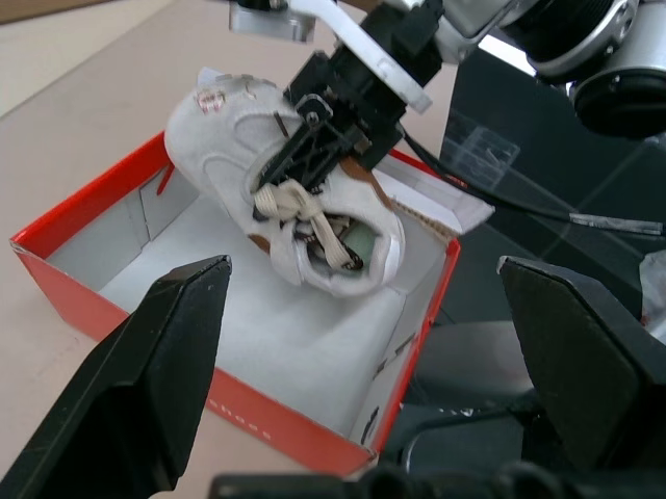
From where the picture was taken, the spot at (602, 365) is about 7 centimetres away.
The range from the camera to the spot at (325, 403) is 26 centimetres.
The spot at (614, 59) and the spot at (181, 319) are 29 centimetres apart.
